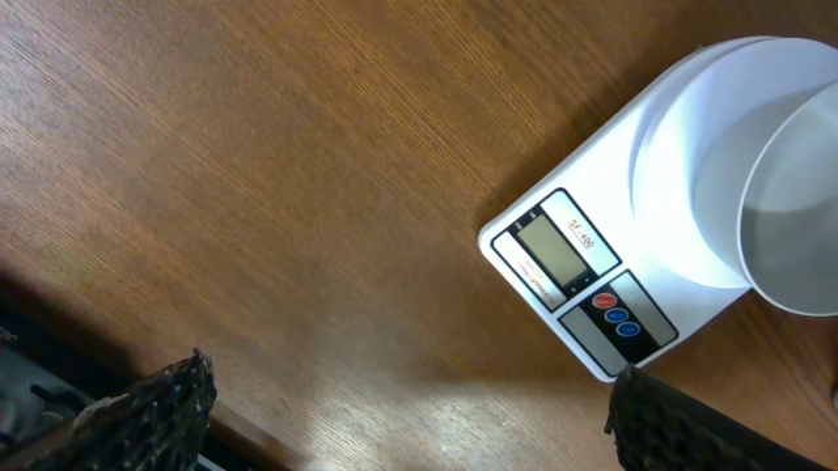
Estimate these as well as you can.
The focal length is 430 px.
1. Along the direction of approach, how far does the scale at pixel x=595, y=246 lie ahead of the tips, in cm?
About 16.4 centimetres, forward only.
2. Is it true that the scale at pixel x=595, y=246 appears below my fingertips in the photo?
No.
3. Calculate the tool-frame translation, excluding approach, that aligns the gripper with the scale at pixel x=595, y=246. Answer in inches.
Go 4.3 inches right and 2.0 inches down.
